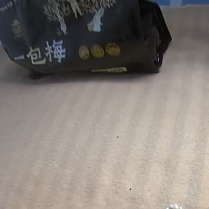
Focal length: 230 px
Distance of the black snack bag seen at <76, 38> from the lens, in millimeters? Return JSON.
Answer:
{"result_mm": 264}
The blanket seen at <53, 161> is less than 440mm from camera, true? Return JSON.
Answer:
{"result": true}
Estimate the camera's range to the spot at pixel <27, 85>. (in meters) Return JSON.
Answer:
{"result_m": 0.358}
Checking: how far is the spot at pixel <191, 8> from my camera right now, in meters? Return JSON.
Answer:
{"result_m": 0.346}
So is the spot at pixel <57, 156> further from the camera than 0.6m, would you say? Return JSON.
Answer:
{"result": false}
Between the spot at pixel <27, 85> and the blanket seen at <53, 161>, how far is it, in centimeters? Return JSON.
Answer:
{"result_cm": 17.3}
